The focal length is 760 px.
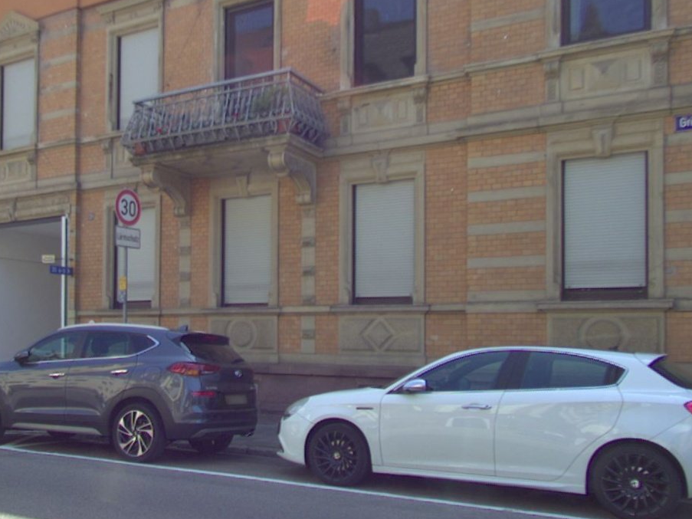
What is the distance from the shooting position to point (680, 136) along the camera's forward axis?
34.1 feet

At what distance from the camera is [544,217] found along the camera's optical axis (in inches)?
431

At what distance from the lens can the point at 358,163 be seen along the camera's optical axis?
12.1 meters

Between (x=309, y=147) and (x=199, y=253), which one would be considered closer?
(x=309, y=147)

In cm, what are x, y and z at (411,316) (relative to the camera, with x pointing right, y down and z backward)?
(91, 83, -1158)

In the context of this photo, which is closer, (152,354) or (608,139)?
(152,354)

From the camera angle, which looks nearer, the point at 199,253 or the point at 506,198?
the point at 506,198

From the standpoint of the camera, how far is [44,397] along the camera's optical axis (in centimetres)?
915

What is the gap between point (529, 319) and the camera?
429 inches

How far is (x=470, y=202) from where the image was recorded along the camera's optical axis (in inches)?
450

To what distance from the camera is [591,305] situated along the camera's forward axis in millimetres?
10586

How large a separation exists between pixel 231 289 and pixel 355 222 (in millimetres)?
2458

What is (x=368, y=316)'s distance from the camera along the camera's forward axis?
11.8 meters

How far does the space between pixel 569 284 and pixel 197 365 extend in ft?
16.9

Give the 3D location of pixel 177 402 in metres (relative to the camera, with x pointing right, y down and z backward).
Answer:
(-1.90, 1.57, -8.44)

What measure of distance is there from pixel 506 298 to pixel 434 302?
3.28ft

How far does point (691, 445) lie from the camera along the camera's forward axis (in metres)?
6.60

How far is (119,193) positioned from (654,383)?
32.6 ft

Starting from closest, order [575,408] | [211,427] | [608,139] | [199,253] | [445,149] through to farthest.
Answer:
[575,408]
[211,427]
[608,139]
[445,149]
[199,253]

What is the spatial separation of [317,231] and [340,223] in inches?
16.2

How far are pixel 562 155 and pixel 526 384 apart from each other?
4598mm

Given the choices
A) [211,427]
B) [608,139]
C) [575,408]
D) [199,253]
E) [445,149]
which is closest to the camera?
[575,408]

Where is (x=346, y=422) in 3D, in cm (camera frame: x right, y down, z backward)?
(-1, 157, -767)
